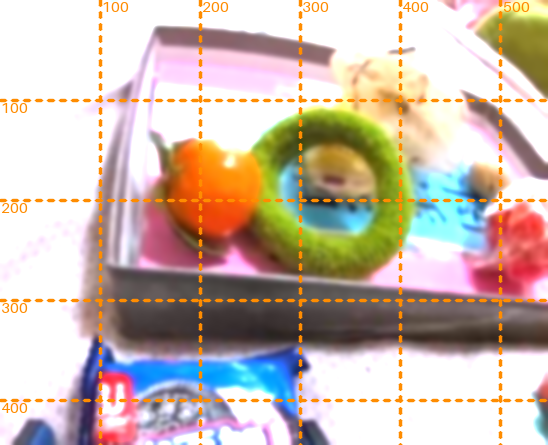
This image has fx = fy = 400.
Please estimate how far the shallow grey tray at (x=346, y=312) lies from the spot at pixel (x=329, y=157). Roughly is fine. It's about 0.08 m.
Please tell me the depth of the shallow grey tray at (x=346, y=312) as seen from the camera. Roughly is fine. Depth: 0.13 m.
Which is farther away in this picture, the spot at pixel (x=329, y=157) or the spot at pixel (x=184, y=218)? The spot at pixel (x=329, y=157) is the more distant one.
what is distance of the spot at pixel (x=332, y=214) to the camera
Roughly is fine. About 0.19 m from the camera.
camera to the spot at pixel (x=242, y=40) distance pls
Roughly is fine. Approximately 0.28 m.
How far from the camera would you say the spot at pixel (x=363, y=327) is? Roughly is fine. Its depth is about 0.14 m.
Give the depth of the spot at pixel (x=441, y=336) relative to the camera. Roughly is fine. Depth: 0.15 m.
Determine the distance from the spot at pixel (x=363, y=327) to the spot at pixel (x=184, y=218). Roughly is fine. 0.07 m or so.
